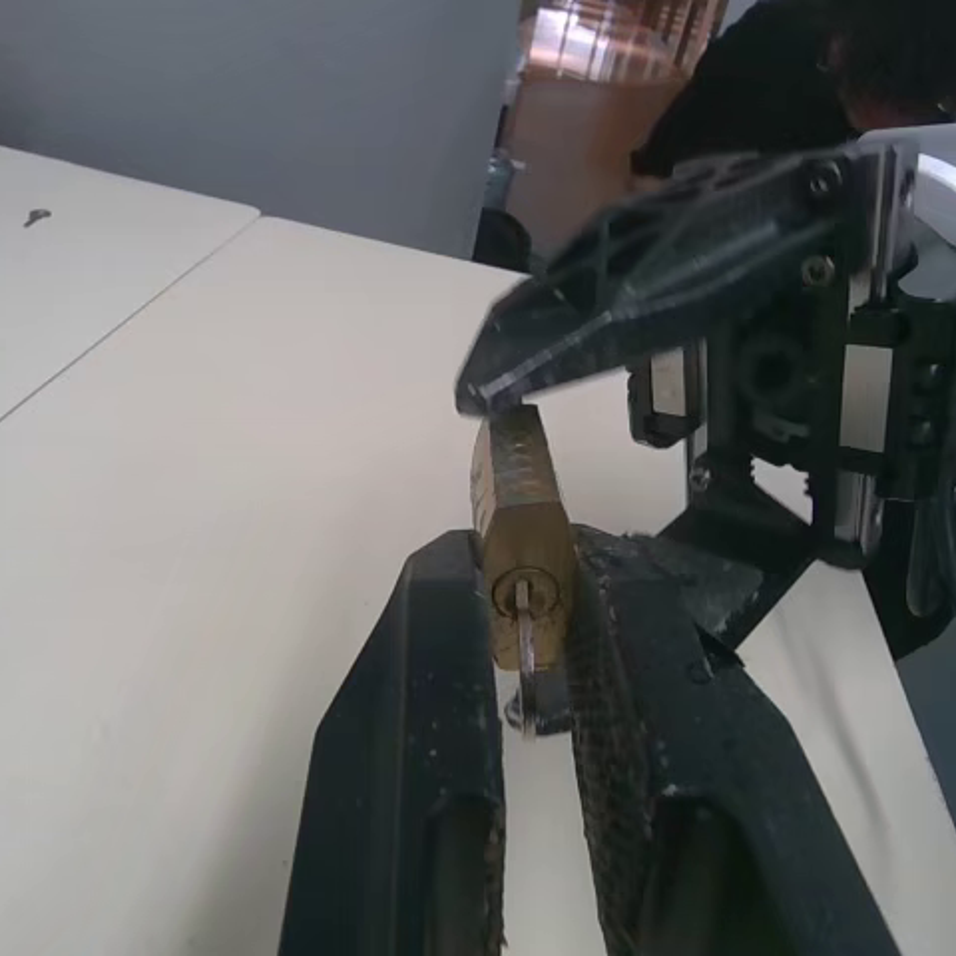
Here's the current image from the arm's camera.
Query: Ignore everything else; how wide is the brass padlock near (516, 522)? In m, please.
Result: Around 0.010 meters.
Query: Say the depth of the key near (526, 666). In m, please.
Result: Around 0.092 meters.
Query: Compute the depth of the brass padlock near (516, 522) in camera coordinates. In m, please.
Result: Around 0.090 meters.
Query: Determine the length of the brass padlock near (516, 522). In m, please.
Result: Around 0.033 meters.
